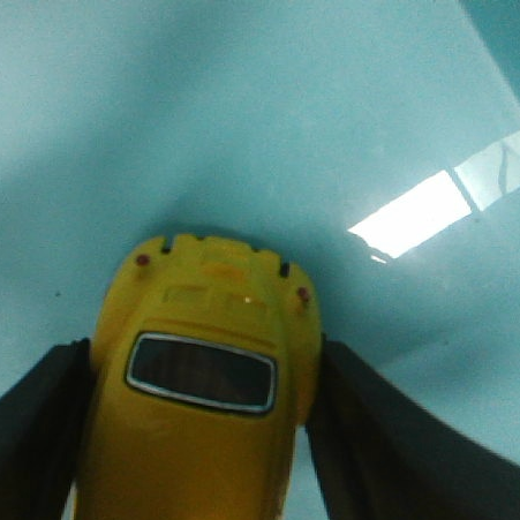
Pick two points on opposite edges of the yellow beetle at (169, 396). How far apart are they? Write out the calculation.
True span ≈ 4.0 cm
Endpoints: (95, 388), (306, 412)
Apparent span = √((306 − 95)² + (412 − 388)²) = 212 px
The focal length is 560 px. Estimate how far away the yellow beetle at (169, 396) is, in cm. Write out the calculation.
Distance = focal length × true span ÷ apparent span = 560 × 4.0 ÷ 212 = 10.6 cm
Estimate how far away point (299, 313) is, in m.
0.112
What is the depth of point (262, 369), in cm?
10.0
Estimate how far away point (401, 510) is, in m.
0.077
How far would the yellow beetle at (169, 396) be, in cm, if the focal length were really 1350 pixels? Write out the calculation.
Distance = focal length × true span ÷ apparent span = 1350 × 4.0 ÷ 212 = 25.5 cm
